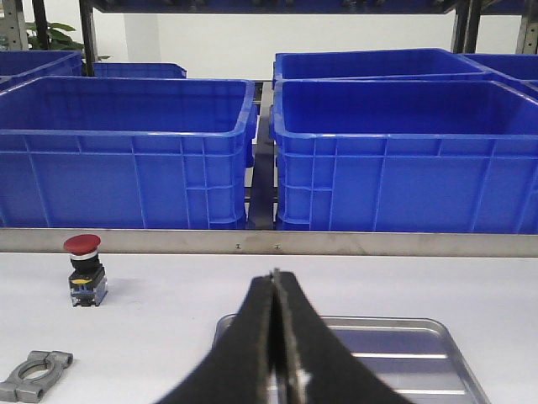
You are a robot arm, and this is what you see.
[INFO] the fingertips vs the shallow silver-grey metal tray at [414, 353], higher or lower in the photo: Higher
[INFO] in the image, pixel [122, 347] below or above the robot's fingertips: Below
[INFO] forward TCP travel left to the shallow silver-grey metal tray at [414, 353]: 22.1 centimetres
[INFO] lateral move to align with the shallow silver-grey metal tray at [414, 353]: Right 13.5 centimetres
